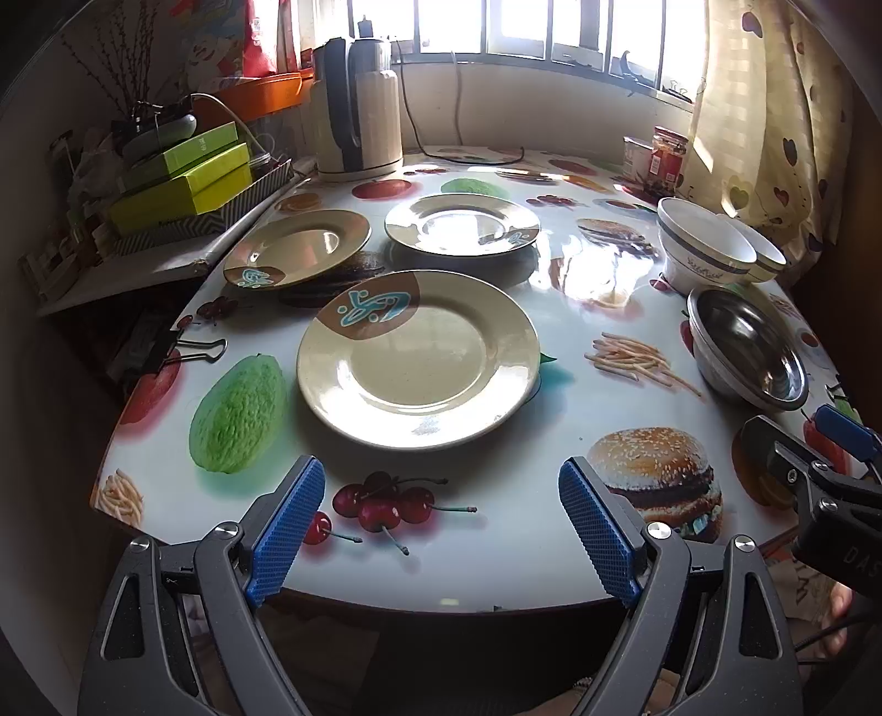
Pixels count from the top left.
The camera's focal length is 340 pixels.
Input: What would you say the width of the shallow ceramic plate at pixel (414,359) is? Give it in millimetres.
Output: I'd say 145mm.
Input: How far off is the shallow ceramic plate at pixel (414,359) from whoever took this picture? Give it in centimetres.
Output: Its depth is about 20.8cm.
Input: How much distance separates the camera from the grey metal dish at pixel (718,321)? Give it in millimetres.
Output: Looks like 212mm.
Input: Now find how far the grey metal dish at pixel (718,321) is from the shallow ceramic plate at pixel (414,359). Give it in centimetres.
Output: Roughly 25.2cm.
